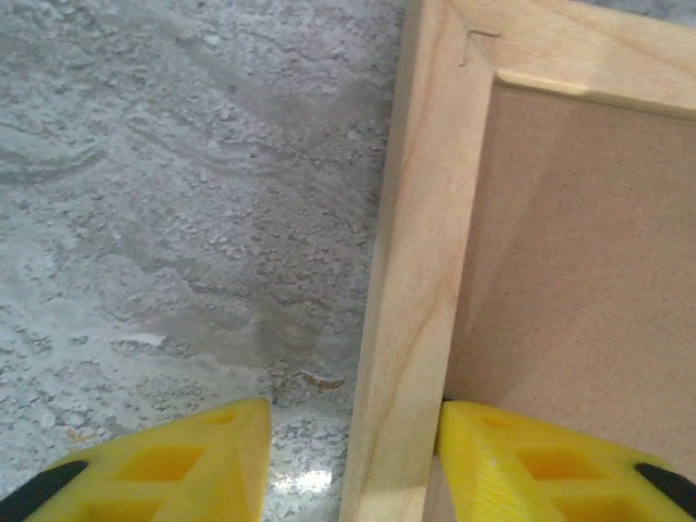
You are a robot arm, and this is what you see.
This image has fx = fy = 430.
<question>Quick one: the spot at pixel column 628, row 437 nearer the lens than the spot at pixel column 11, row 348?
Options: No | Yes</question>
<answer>No</answer>
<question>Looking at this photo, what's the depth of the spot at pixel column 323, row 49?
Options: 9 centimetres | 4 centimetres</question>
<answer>9 centimetres</answer>
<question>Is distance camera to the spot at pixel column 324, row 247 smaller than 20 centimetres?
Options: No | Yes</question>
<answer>Yes</answer>
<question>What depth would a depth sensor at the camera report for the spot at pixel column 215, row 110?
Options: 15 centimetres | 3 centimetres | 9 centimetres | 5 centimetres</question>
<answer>9 centimetres</answer>
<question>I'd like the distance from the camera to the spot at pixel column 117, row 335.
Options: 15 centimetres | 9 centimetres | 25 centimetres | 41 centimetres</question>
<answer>9 centimetres</answer>
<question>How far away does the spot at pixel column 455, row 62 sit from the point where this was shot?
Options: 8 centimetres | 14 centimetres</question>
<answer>8 centimetres</answer>
